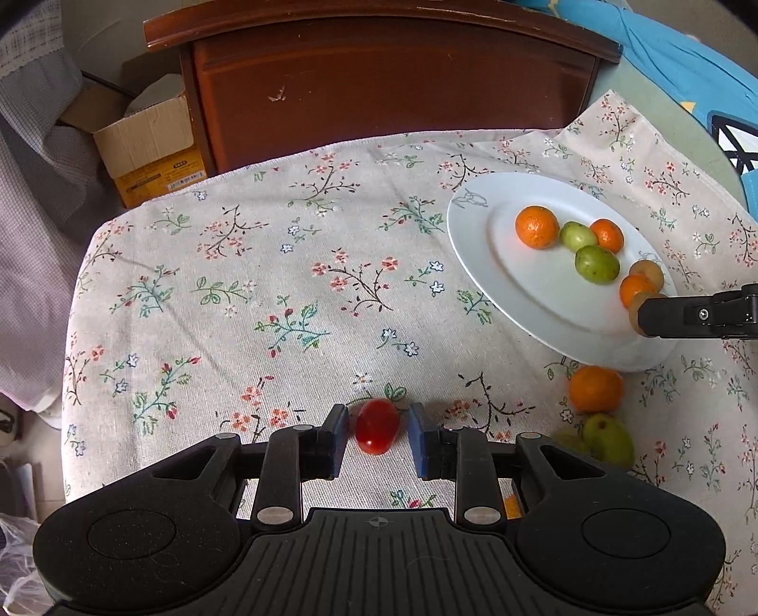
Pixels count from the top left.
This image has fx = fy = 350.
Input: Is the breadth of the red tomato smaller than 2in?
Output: yes
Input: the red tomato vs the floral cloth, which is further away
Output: the floral cloth
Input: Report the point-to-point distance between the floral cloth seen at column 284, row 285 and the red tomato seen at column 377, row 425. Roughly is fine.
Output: 4in
